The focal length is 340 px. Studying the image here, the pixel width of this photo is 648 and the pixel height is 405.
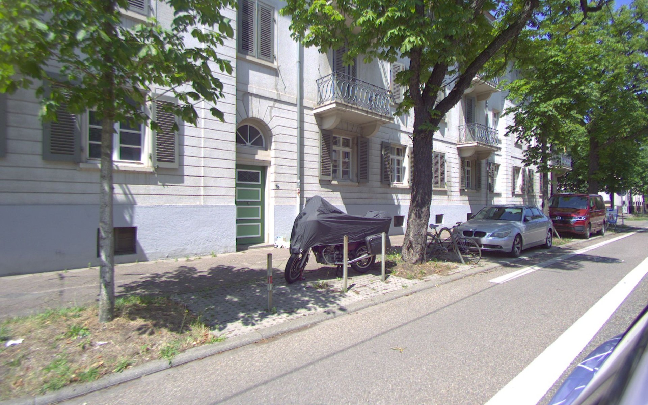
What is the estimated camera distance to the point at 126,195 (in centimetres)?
741

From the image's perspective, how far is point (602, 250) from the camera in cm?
1057

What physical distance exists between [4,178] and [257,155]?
5583 millimetres

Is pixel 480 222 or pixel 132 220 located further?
pixel 480 222

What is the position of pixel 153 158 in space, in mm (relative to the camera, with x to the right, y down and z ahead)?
(-3834, -882, 7706)

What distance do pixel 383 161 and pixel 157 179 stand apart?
8575 millimetres

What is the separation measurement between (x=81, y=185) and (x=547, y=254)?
39.7 ft

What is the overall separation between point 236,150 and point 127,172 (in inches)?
118

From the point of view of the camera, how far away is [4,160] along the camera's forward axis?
613 cm

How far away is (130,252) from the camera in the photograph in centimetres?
758

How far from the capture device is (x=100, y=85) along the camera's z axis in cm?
343

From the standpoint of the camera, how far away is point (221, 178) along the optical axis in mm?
8834

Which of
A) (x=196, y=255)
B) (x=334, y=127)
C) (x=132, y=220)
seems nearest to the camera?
(x=132, y=220)

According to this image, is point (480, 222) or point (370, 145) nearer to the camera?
point (480, 222)

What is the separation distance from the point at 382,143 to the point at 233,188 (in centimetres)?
688

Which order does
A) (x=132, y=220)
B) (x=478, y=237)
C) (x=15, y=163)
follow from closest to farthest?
(x=15, y=163), (x=132, y=220), (x=478, y=237)

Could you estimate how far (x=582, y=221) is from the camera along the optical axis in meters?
14.4

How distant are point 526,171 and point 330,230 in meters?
22.6

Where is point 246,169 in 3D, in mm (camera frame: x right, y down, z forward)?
(-2195, -832, 10071)

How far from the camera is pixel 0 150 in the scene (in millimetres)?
6055

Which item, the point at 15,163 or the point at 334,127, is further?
the point at 334,127

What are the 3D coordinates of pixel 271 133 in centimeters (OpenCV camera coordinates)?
(-148, -192, 1025)

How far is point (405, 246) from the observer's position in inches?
301
